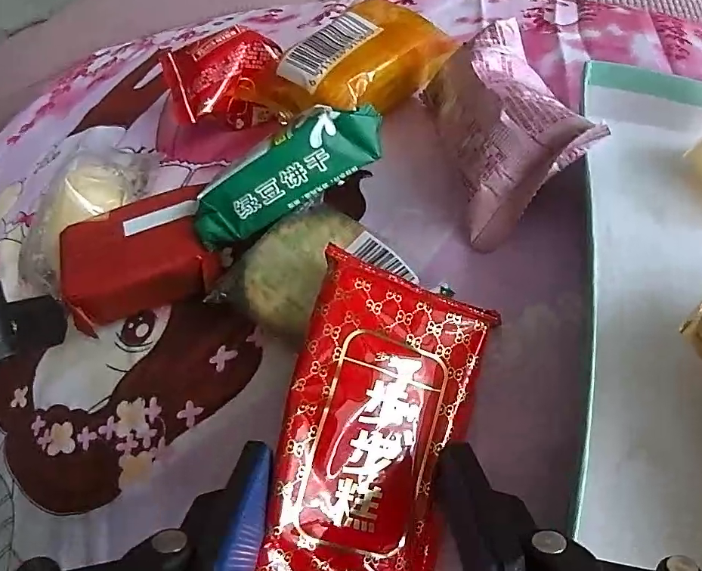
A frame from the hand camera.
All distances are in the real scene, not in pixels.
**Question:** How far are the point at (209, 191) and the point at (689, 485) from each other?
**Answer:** 19.0 centimetres

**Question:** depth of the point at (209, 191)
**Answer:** 16.3 centimetres

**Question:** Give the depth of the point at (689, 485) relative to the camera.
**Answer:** 10.3 centimetres

